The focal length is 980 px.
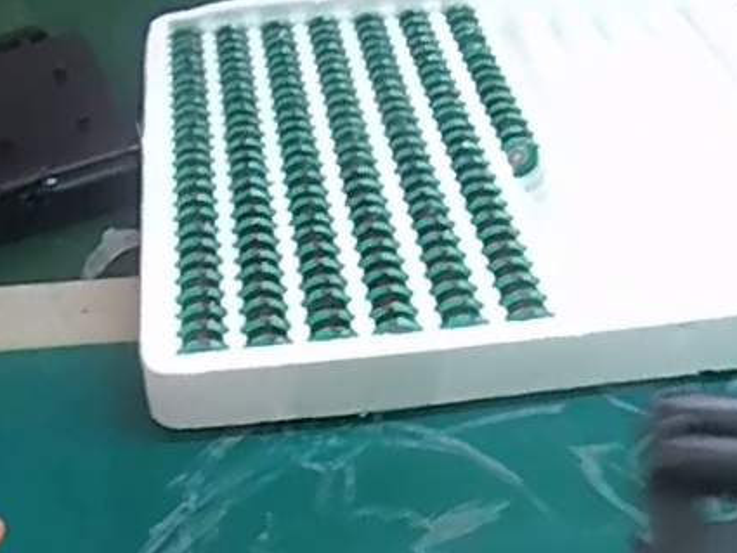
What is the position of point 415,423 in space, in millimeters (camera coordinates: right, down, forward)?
(18, 57, 376)

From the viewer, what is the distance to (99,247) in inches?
17.39

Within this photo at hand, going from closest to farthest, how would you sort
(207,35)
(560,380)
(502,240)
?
(560,380) → (502,240) → (207,35)

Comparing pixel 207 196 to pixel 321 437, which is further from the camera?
pixel 207 196

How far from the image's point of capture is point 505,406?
38.0cm

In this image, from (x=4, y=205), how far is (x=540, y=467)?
27.8 centimetres

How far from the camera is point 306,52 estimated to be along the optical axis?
1.739 feet

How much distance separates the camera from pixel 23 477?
14.07 inches

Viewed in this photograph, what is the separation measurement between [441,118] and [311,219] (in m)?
0.100

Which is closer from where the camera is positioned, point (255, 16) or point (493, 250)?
point (493, 250)

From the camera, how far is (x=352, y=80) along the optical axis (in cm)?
50.9

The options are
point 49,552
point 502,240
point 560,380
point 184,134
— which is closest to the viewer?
point 49,552

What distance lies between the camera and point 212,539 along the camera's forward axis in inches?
13.40

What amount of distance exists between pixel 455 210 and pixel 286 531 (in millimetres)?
160

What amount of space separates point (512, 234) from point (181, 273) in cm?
13.9

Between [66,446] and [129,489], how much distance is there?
3.4cm

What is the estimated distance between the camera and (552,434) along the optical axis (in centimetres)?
37.1

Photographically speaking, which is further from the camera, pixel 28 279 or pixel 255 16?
pixel 255 16

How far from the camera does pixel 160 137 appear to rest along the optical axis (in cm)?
46.0

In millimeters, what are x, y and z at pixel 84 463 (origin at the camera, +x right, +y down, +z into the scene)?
(-108, 71, 361)

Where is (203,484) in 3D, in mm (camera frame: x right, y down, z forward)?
(-61, 78, 357)

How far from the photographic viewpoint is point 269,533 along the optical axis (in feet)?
1.120

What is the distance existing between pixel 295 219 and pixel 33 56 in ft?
0.737
